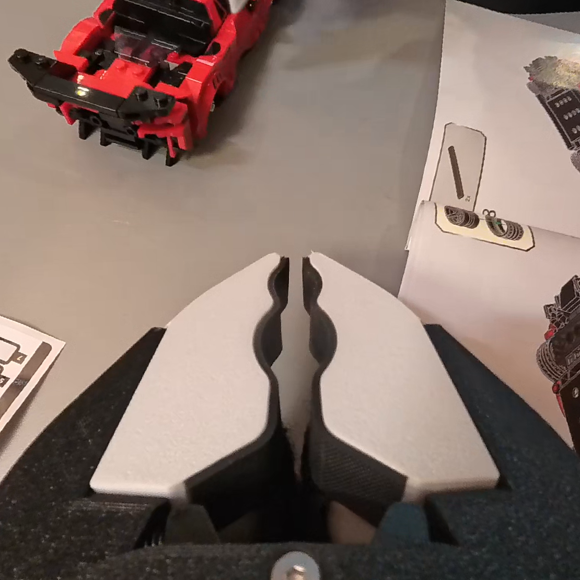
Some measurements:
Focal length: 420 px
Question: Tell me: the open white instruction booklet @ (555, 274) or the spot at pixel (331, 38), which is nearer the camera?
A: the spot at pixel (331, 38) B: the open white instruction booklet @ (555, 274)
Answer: B

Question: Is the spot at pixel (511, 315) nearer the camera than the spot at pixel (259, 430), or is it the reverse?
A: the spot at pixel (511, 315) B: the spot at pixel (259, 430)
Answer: B

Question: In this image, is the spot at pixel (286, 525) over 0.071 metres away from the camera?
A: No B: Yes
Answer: B

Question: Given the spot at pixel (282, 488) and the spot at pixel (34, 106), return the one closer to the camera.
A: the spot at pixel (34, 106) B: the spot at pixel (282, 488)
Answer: B

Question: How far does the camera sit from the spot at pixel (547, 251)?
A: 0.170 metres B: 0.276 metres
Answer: A

